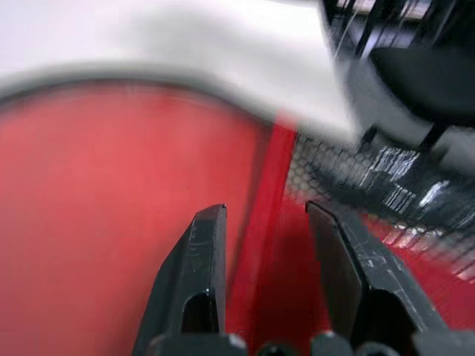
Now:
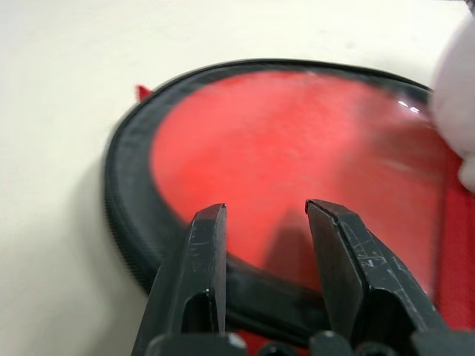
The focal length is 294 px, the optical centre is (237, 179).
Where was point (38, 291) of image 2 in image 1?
out of view
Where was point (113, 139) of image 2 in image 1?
out of view
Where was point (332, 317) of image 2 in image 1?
on the gripper
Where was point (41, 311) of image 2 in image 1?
out of view
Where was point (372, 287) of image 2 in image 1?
on the gripper
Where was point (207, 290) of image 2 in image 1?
on the gripper
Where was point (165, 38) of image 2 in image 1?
out of view
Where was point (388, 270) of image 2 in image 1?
on the gripper
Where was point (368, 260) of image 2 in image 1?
on the gripper
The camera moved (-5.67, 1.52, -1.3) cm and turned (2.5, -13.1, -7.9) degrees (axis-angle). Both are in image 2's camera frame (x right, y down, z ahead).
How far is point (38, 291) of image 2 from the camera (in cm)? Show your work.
In image 1: out of view, so can't triangulate
Depth ≈ 10.2 cm
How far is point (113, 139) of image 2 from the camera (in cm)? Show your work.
In image 1: out of view, so can't triangulate
Depth ≈ 12.9 cm
